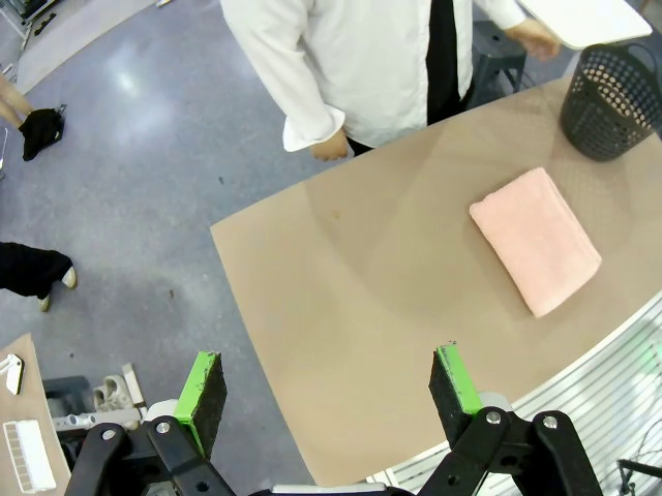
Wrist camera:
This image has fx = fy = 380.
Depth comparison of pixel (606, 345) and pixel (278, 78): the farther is pixel (606, 345).
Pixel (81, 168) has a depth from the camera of 202.3 cm.
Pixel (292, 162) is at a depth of 182.1 cm.
